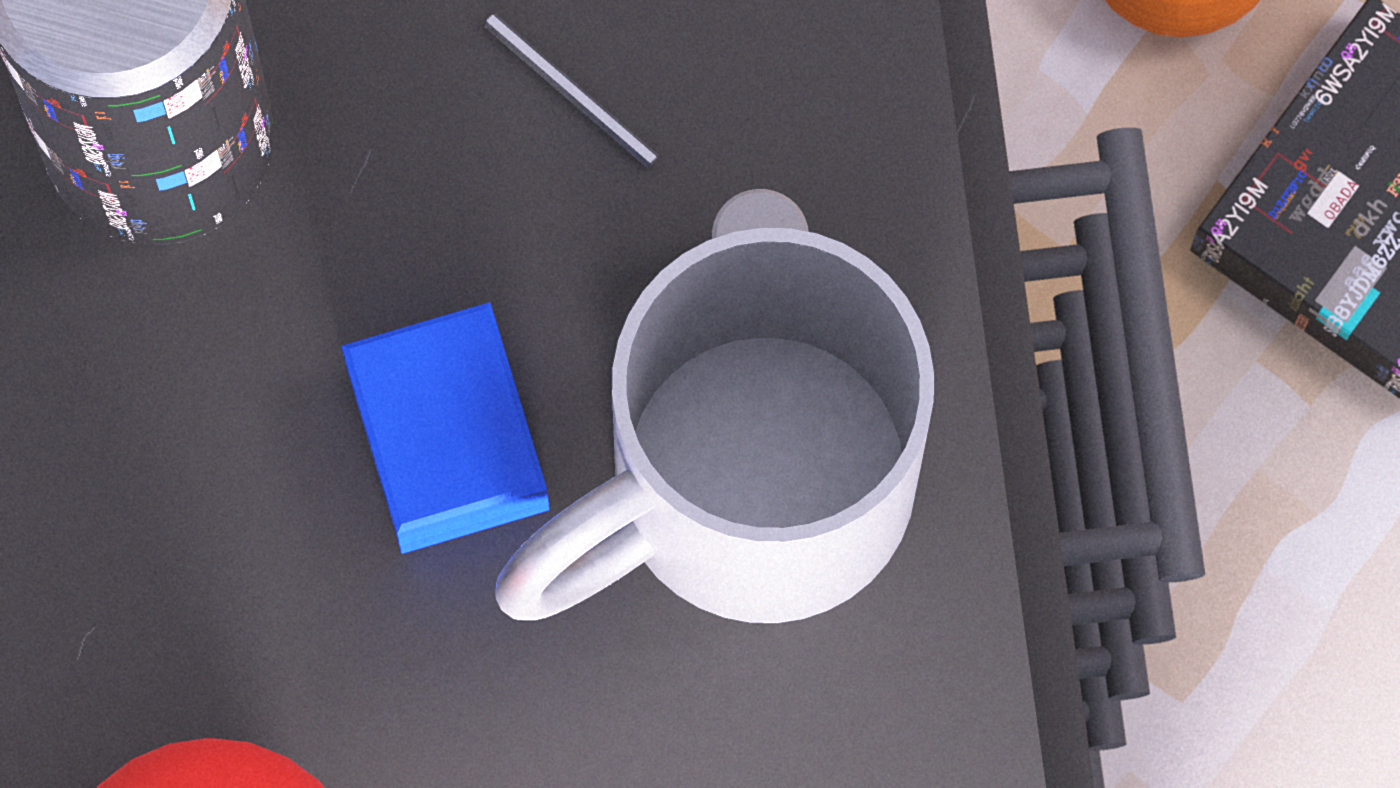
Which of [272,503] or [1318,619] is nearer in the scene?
[272,503]

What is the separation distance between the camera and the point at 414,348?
4.391 ft

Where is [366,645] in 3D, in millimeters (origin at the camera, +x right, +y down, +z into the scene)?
(-75, 56, 1350)

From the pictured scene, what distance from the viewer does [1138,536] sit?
4.593ft

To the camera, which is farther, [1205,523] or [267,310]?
[1205,523]

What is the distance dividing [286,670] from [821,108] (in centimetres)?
17.8

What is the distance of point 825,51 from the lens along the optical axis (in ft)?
4.531

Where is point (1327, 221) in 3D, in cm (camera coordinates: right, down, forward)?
(18.5, -5.1, 177.6)

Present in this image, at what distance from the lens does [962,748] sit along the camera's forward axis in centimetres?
134.6

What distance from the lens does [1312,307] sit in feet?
5.808

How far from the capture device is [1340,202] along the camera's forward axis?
5.829 ft

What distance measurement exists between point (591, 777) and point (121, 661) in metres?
0.109

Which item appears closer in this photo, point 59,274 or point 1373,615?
point 59,274

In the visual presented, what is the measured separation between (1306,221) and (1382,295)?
3.1cm

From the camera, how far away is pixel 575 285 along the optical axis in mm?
1369

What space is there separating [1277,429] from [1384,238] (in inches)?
2.60

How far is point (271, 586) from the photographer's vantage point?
4.439 feet
